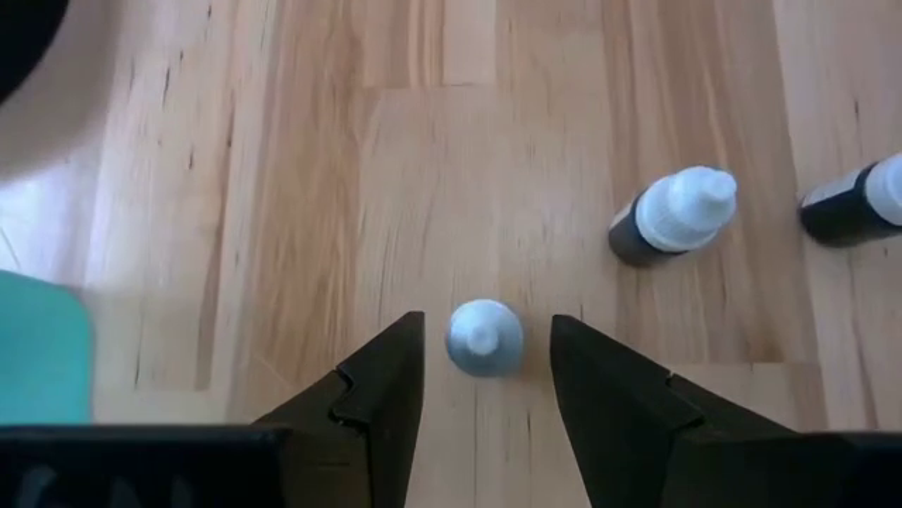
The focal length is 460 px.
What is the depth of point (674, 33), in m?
0.143
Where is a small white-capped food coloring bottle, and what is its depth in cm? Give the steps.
Location: (485, 339)
Endpoints: (486, 299), (486, 377)
Size in the image = 377 − 299 = 78 px
Physical size ≈ 1.8 cm
Distance from the camera = focal length × physical size ÷ size in the image = 460 × 1.8 ÷ 78 = 10.6 cm
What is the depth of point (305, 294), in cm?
13.9
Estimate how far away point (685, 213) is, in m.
0.094
